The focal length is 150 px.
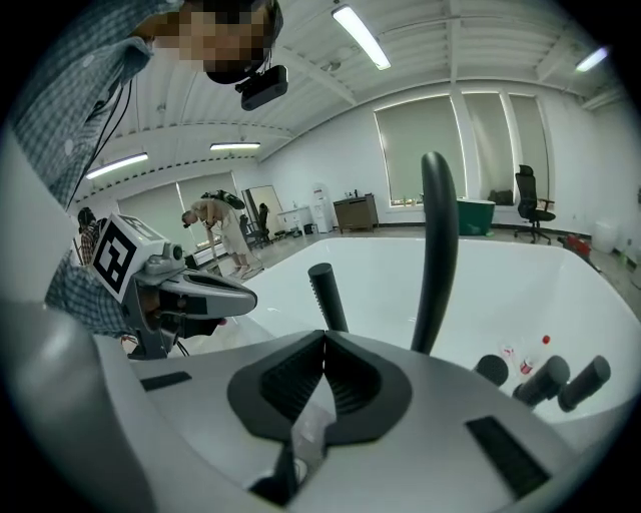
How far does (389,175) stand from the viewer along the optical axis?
9.703ft

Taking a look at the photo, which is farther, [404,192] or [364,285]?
[404,192]

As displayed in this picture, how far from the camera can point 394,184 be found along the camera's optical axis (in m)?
2.98

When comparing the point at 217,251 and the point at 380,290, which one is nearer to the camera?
the point at 380,290

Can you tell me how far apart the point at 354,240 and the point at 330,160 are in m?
3.34

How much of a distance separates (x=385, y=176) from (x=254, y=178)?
13.323ft

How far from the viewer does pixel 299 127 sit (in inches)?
124.43

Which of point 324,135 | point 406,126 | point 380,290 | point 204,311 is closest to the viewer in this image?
point 204,311

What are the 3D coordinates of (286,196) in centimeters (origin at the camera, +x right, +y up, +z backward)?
(-124.2, 184.0, -465.7)

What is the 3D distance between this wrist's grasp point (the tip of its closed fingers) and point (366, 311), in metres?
0.87

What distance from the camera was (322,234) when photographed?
12.703 feet

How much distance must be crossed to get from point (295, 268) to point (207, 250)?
14.135ft

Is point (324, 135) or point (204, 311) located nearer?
point (204, 311)

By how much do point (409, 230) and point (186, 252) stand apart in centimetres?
564.1

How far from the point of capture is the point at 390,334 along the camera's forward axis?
0.71m

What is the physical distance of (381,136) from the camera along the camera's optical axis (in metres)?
2.65

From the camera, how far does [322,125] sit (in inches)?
120.99

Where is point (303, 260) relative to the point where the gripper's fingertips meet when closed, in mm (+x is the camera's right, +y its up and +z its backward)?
(-118, 11, -780)

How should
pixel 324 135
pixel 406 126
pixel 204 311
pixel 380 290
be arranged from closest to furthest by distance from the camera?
pixel 204 311 < pixel 380 290 < pixel 406 126 < pixel 324 135

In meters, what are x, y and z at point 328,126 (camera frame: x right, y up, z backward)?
(0.076, 3.085, -3.023)

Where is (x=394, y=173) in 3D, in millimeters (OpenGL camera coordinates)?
(1505, 1724, -2873)

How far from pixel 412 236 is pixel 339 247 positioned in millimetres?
2097

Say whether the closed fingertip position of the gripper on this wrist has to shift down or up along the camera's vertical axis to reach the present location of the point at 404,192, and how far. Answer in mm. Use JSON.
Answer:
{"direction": "up", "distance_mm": 1370}

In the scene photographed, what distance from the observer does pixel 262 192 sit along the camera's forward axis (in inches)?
176.58

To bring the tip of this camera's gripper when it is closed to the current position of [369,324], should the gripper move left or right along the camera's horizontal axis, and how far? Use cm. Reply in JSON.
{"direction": "right", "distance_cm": 26.3}

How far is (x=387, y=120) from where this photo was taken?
242.2cm

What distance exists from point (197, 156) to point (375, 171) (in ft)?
14.97
